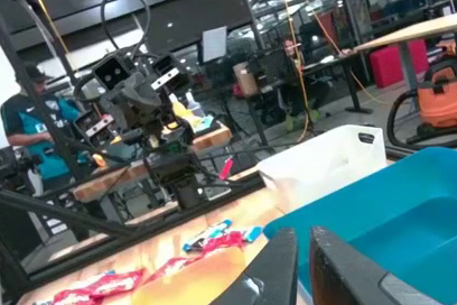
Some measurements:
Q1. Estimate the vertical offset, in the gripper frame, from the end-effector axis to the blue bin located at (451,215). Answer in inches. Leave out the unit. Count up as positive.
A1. -4.9

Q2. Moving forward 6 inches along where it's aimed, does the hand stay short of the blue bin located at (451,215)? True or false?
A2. true

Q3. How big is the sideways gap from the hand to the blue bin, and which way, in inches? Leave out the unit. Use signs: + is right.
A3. 7.5

